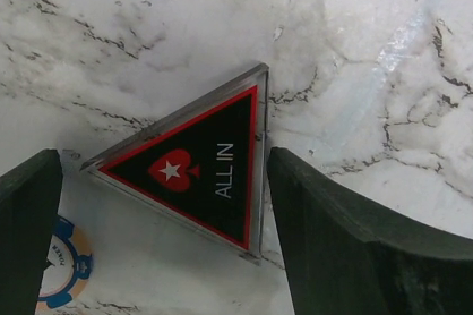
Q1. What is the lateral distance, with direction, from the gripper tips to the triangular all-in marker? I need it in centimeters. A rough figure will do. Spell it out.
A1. Right by one centimetre.

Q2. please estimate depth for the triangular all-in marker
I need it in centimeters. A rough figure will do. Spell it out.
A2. Fifteen centimetres.

